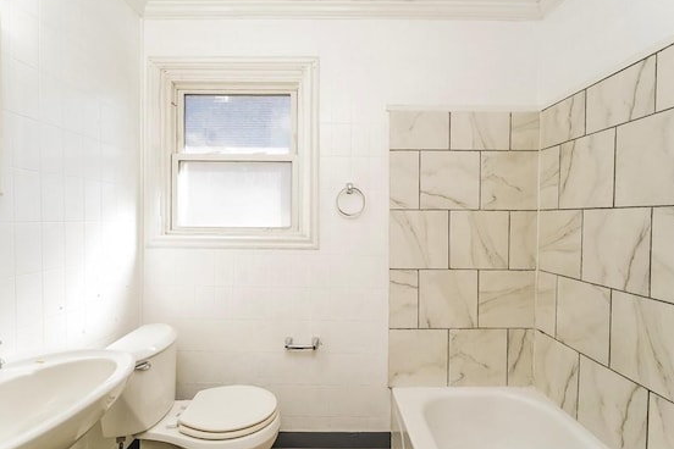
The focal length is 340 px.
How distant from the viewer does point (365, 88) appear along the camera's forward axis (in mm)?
1782

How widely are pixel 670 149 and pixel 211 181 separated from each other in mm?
1946

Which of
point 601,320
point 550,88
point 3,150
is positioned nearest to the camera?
point 3,150

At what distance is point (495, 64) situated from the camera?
1.78 metres

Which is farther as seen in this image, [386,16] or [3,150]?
[386,16]

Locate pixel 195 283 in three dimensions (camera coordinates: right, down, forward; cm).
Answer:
(-75, 31, 182)

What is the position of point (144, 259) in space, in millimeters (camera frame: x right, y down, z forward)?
(-1027, 184, 1819)

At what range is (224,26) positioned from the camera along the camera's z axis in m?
1.77

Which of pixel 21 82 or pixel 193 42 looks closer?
pixel 21 82

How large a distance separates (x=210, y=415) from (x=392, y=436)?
3.09 feet

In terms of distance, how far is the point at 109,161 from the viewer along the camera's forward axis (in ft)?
5.07

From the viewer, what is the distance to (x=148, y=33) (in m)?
1.77

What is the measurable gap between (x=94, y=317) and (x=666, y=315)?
212 centimetres

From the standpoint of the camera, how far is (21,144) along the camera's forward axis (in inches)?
43.5

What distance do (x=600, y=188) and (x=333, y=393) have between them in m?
1.56

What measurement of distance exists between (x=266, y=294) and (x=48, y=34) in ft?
4.60

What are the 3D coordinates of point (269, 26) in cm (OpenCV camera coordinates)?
(-36, -105, 176)

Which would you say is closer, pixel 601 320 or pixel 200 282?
pixel 601 320

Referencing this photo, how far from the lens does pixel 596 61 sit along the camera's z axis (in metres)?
1.42

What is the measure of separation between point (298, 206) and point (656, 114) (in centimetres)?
150

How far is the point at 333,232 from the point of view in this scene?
1.82 m

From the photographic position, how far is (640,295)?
3.97 feet

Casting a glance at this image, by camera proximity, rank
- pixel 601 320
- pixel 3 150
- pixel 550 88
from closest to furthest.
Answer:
pixel 3 150 < pixel 601 320 < pixel 550 88
